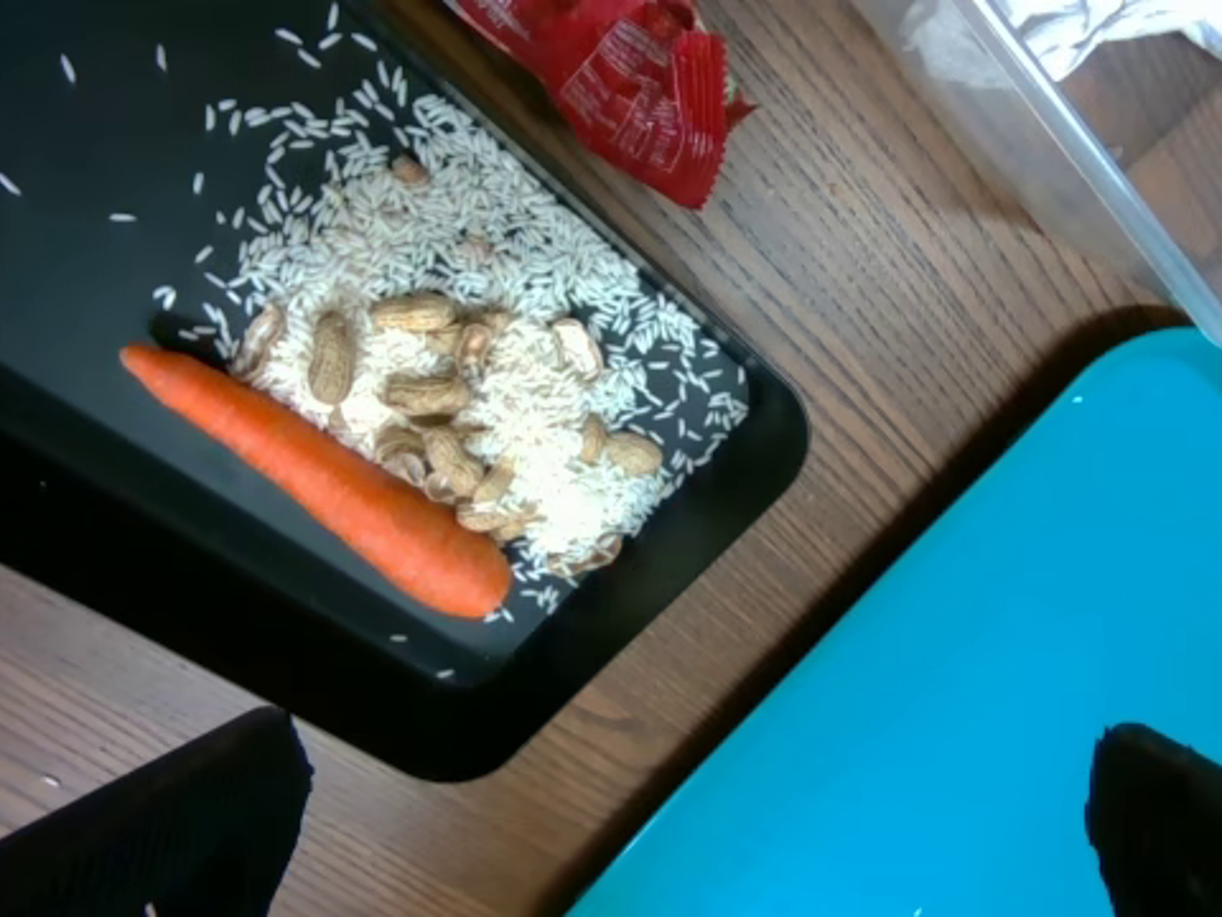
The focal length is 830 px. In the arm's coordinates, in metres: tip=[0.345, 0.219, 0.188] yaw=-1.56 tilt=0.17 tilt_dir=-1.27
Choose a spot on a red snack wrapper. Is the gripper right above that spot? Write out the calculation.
Red snack wrapper: pixel (627, 62)
Spot straight below the gripper: (605, 332)
Gap right in the picture ≈ 0.007 m
Gap up in the picture ≈ 0.078 m
Picture right, in the arm's axes = (cos(yaw), sin(yaw)) = (cos(-1.56), sin(-1.56)) = (0.011, -1.000)
Picture up, in the arm's axes = (-sin(yaw), cos(yaw)) = (1.000, 0.011)
Move = gap right * picture right + gap up * picture up = 0.007 * (0.011, -1.000) + 0.078 * (1.000, 0.011) = (0.078, -0.006) m
New position = tip + move = (0.345, 0.219) + (0.078, -0.006) = (0.423, 0.213) m
Length of the move = sqrt(0.078^2 + (-0.006)^2) = 0.078 m
Lined up (within 0.02 m)? 0.078 >= 0.02, so no
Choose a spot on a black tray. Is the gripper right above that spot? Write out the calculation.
Black tray: pixel (21, 467)
Spot straight below the gripper: (605, 332)
Gap right in the picture ≈ -0.181 m
Gap up in the picture ≈ -0.036 m
Picture right, in the arm's axes = (cos(yaw), sin(yaw)) = (cos(-1.56), sin(-1.56)) = (0.011, -1.000)
Picture up, in the arm's axes = (-sin(yaw), cos(yaw)) = (1.000, 0.011)
Move = gap right * picture right + gap up * picture up = -0.181 * (0.011, -1.000) + (-0.036) * (1.000, 0.011) = (-0.038, 0.181) m
New position = tip + move = (0.345, 0.219) + (-0.038, 0.181) = (0.307, 0.400) m
Length of the move = sqrt((-0.038)^2 + 0.181^2) = 0.185 m
Lined up (within 0.02 m)? 0.185 >= 0.02, so no
